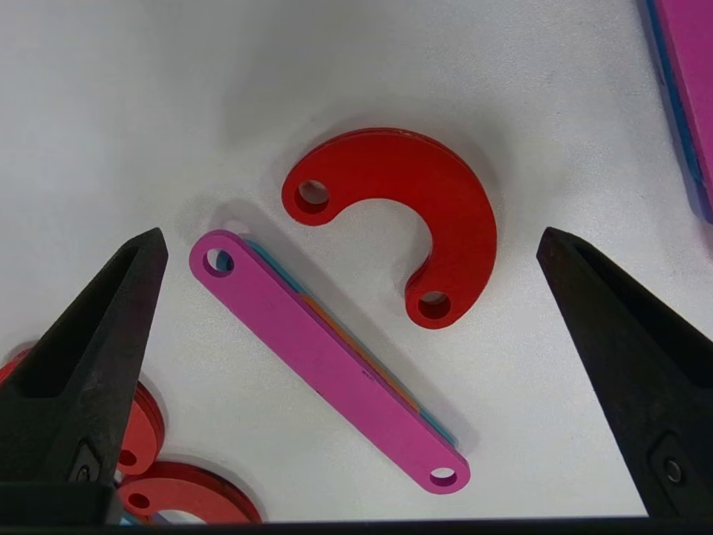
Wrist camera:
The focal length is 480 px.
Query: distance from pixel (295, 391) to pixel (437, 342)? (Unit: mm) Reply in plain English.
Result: Roughly 56mm.
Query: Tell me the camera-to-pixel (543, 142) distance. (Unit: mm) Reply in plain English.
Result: Around 134mm.
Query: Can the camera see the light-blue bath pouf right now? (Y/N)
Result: N.
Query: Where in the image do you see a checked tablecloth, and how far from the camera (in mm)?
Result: I don't see any checked tablecloth in this image.
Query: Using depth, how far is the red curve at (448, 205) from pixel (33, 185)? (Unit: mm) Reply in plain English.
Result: Roughly 133mm.
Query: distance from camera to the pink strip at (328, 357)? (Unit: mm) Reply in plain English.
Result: That's 158mm.
